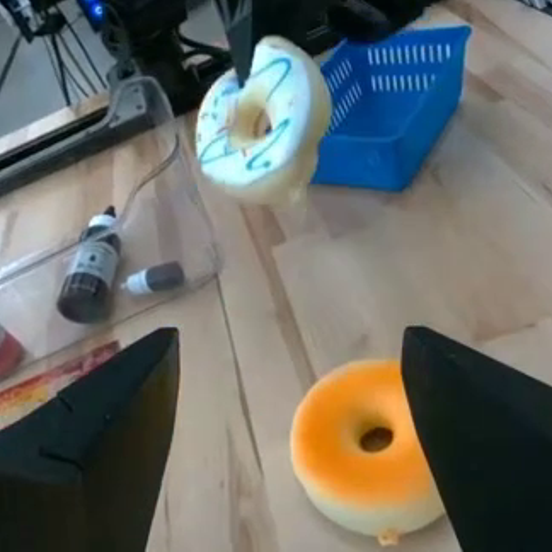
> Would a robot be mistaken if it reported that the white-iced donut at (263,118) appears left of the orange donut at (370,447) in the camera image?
no
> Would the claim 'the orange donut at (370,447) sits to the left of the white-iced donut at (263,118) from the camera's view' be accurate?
no
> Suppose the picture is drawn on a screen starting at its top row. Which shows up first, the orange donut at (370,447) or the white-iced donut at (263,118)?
the white-iced donut
